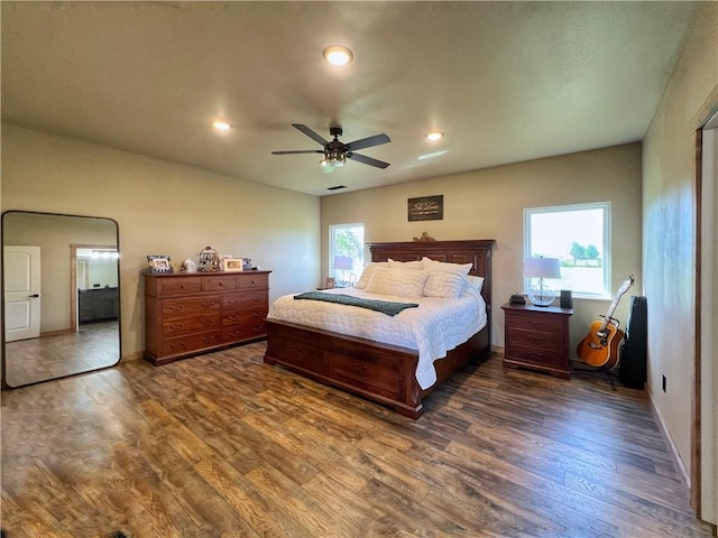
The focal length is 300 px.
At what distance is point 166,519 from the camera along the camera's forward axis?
155cm

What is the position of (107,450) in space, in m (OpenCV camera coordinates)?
(-1.75, 1.26, 2.09)

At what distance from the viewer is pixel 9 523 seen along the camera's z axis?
5.01 feet

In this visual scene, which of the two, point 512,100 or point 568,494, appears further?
point 512,100

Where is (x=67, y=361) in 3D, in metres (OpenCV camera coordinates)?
(-3.35, 1.07, 3.46)

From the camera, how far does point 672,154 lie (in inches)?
83.0

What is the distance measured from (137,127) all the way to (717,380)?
482 centimetres

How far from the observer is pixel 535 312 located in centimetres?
349

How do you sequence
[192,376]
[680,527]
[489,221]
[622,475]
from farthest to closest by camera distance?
[489,221]
[192,376]
[622,475]
[680,527]

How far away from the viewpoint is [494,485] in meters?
1.78

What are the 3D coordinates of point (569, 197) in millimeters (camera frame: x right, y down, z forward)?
(2674, -906, 3814)

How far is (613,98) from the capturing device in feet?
8.05

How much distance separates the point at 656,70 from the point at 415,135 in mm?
1849

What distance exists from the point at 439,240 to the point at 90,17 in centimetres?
436

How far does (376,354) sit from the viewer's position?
2.78 m

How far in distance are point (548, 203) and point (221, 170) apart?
4.71m

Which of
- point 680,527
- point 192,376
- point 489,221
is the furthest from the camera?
point 489,221

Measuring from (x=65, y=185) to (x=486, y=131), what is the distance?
4.69 meters

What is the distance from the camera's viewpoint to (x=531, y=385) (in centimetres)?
317

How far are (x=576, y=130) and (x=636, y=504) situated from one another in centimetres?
316

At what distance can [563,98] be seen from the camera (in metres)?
2.45

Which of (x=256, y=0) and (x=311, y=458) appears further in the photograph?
(x=311, y=458)

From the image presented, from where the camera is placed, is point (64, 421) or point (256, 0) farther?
point (64, 421)
